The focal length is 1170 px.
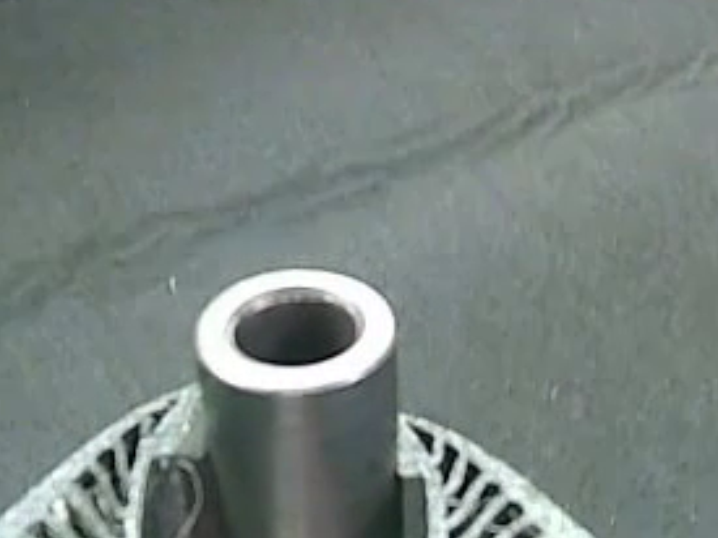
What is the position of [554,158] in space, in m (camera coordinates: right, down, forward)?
(0.058, -0.033, 0.346)

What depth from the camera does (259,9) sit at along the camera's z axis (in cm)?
35.7

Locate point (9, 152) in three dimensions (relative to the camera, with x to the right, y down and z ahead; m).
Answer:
(-0.088, -0.029, 0.298)

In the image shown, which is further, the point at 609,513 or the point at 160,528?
the point at 609,513

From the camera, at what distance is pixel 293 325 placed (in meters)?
0.124

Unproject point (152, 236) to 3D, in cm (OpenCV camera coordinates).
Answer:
(-5.1, -0.8, 29.2)

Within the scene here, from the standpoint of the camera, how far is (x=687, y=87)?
0.383 meters

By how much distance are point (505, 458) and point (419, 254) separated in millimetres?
62

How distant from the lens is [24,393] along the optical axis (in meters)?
0.257

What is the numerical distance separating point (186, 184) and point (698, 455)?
146mm

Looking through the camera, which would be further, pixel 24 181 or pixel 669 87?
pixel 669 87

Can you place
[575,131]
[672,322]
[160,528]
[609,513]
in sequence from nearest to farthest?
1. [160,528]
2. [609,513]
3. [672,322]
4. [575,131]

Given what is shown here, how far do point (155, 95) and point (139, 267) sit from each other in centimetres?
6.1

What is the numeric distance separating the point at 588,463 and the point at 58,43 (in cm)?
18.2

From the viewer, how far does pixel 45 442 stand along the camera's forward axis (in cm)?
25.1

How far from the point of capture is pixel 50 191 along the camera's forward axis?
0.294 m

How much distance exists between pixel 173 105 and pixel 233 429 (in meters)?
0.221

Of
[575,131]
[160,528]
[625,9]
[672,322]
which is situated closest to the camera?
[160,528]

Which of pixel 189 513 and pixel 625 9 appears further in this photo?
pixel 625 9

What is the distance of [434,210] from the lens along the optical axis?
32.1 cm

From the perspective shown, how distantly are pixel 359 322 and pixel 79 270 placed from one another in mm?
175

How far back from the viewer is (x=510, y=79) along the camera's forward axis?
36.4 cm

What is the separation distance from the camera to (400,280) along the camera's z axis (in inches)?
11.91
